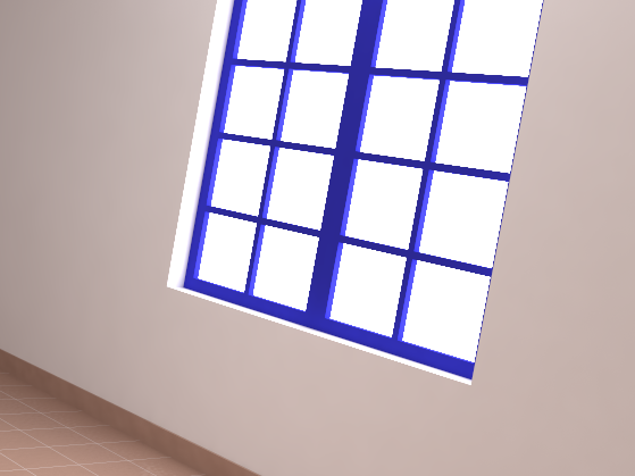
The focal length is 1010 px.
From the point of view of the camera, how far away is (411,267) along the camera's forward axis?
3.73m

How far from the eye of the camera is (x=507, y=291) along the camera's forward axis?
3316 millimetres

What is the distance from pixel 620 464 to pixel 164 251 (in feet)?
7.77

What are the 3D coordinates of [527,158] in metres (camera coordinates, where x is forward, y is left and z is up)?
(3.31, -0.69, 0.26)

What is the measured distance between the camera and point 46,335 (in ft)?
17.2

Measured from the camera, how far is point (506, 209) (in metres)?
3.35

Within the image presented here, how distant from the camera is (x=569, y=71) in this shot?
3.23m

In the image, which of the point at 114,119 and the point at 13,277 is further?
the point at 13,277

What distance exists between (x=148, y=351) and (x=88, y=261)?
26.6 inches

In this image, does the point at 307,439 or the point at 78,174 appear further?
the point at 78,174

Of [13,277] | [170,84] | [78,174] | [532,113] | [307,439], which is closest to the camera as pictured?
[532,113]

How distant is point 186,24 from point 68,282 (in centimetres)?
146

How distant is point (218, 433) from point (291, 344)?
56 cm

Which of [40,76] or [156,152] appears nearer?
[156,152]

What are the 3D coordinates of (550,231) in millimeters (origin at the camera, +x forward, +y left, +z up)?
(3223, -749, 22)

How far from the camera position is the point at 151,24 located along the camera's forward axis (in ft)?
15.9

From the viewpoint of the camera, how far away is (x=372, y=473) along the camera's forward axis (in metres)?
3.64

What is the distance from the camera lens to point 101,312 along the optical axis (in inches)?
193

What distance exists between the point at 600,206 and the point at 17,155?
11.7ft

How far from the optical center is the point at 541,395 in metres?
3.19

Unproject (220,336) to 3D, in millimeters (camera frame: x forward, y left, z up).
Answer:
(4288, 409, -419)

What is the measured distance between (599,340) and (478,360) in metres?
0.45

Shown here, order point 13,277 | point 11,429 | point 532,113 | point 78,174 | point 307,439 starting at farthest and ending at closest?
point 13,277
point 78,174
point 11,429
point 307,439
point 532,113
